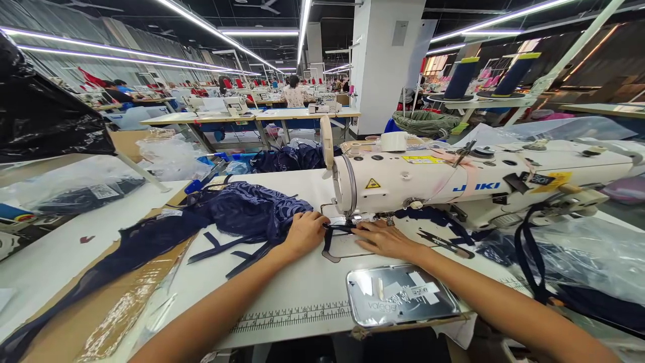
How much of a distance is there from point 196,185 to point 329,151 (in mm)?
658

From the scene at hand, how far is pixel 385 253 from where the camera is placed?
30.5cm

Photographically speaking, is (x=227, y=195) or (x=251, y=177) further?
(x=251, y=177)

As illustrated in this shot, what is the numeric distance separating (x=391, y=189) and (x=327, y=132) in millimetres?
142

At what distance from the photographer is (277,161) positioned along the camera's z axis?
0.737 meters

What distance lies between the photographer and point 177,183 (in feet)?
1.896

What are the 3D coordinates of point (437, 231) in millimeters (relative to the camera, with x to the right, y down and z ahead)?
(252, 155, 376)

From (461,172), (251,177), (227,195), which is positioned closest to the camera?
(461,172)

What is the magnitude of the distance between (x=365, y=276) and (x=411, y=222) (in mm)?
201

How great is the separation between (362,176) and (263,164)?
2.252 ft

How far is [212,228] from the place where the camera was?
39.0cm

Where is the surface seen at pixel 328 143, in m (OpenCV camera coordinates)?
(-0.004, -0.077, 0.243)

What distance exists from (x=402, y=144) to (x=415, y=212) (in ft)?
0.913

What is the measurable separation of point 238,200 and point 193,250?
164 millimetres

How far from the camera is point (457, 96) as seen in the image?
442 millimetres

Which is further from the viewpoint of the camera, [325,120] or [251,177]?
[251,177]

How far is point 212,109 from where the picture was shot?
170.8 centimetres

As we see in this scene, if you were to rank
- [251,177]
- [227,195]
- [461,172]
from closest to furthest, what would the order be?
[461,172] → [227,195] → [251,177]

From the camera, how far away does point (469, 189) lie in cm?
22.7

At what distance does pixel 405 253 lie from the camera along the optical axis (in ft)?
0.956

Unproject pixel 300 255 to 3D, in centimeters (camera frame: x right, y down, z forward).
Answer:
(-5.4, 17.9, 29.1)

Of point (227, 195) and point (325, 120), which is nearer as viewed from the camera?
point (325, 120)

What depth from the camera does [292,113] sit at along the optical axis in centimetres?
179.9
